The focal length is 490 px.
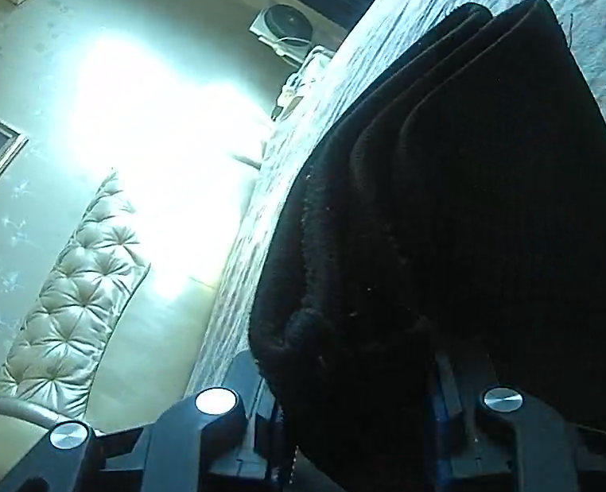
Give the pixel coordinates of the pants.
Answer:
(463,212)

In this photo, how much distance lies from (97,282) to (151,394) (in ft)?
1.436

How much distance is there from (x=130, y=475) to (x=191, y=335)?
59.84 inches

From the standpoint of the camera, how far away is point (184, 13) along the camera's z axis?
9.140 ft

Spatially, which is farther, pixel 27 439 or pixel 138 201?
pixel 138 201

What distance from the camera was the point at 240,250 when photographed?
1.601 meters

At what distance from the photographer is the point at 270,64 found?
280.2cm

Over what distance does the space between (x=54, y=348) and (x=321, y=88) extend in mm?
1272

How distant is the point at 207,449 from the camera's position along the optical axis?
75mm

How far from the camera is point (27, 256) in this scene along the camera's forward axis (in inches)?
67.86

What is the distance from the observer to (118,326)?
58.91 inches

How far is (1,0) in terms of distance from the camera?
2211 millimetres

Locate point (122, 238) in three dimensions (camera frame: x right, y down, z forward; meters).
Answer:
(-0.655, -0.016, 1.691)

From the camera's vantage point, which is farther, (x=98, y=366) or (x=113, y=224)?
(x=113, y=224)

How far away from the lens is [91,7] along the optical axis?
2.498 metres

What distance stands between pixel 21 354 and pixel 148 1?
2.329 meters

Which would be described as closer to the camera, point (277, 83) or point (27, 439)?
point (27, 439)

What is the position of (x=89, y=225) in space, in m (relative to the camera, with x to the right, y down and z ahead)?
(-0.800, -0.059, 1.704)
